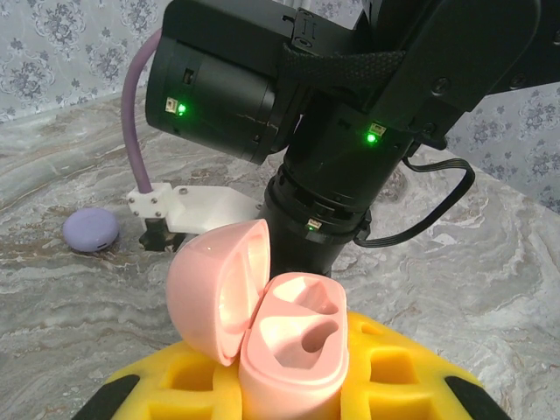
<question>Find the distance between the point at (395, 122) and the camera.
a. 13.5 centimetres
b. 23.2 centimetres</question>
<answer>a</answer>
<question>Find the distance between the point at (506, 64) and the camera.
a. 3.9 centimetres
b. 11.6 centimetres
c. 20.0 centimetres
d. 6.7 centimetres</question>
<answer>b</answer>
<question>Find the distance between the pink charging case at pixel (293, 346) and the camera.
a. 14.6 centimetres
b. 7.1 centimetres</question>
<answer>b</answer>
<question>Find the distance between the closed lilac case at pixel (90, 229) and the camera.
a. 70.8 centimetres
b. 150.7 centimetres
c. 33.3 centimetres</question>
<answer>c</answer>
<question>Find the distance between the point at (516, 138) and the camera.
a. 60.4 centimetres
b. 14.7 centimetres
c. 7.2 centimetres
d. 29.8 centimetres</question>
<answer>a</answer>
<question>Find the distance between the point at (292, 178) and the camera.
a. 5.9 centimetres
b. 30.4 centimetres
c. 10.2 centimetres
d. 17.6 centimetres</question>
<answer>d</answer>
